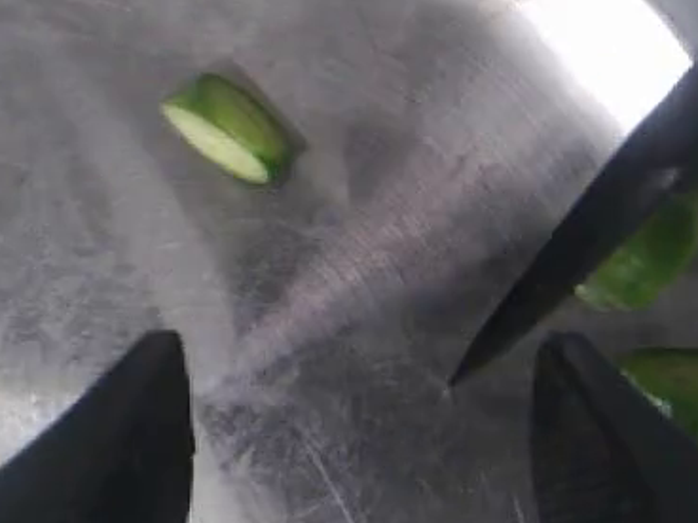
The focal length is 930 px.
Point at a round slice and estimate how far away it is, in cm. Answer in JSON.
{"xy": [213, 112], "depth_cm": 18.2}
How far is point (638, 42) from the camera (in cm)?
19.1
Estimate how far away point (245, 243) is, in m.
0.198
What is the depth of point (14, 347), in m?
0.193
